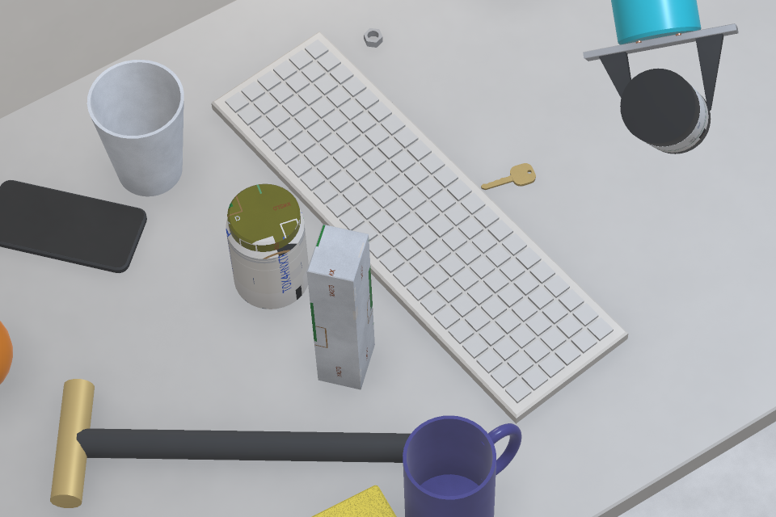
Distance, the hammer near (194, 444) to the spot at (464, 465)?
0.23 m.
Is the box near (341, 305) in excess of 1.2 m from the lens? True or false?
True.
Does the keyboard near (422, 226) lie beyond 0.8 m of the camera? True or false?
True.
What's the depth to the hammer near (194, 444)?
1.87 m.
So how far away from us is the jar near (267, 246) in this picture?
1.88 m.
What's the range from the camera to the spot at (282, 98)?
2.07 m.
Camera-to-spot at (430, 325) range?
1.94 m.
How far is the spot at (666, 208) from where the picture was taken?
2.02 m.
